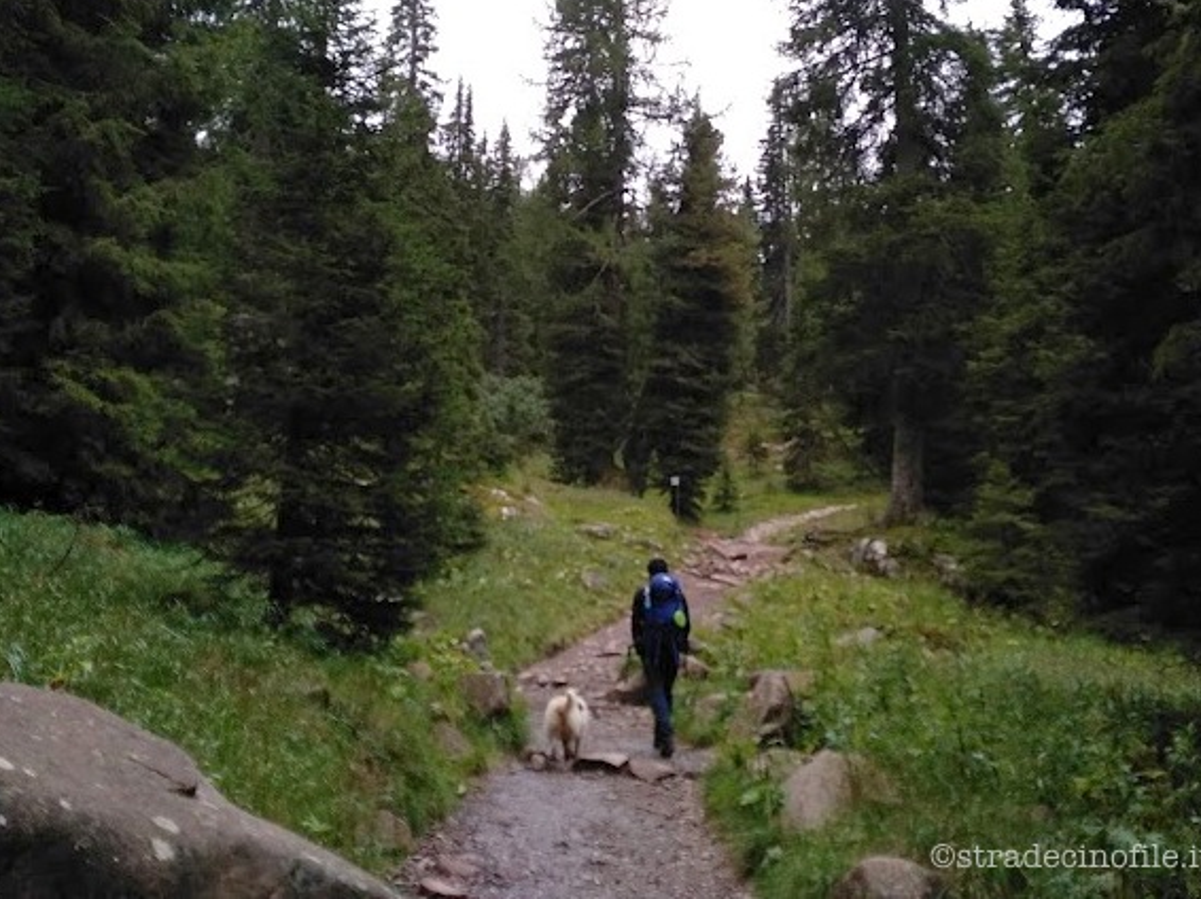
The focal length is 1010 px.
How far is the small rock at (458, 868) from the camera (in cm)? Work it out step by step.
Edge pixels: (437, 862), (479, 873)
True span ≈ 33.0 cm
Apparent span = √((479 − 437)² + (873 − 862)²) = 43 px
Depth = focal length × true span / apparent span = 1010 × 33.0 / 43 = 775.1 cm
